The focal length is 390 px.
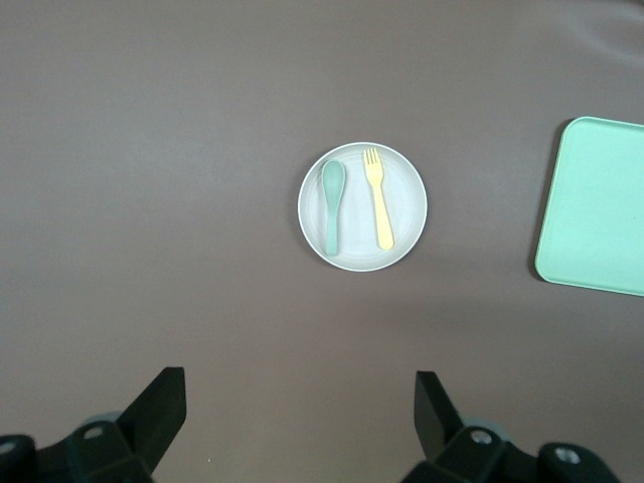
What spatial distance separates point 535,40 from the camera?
600 mm

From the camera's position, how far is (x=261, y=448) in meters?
0.67

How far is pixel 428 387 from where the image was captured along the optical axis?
13.4 cm

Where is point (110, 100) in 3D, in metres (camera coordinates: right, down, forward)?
(-0.335, -0.227, 0.603)

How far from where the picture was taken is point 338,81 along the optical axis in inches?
23.80

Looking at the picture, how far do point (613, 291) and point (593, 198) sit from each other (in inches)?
6.34

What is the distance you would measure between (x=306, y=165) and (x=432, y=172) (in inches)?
7.90

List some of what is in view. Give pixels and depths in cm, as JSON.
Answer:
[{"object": "plate", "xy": [403, 192], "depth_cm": 62.2}]

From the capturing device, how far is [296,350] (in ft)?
2.13

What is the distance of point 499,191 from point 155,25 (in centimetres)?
59.7

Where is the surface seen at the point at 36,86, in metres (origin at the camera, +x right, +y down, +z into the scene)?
(-0.447, -0.248, 0.600)

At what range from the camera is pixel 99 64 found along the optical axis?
597mm

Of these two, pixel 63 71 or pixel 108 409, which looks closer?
pixel 63 71

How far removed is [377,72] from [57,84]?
0.50m

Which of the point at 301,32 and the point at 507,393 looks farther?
the point at 507,393

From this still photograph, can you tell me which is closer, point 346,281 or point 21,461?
point 21,461

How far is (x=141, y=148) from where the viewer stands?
61.2cm

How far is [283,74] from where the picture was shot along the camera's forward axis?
60.2 cm
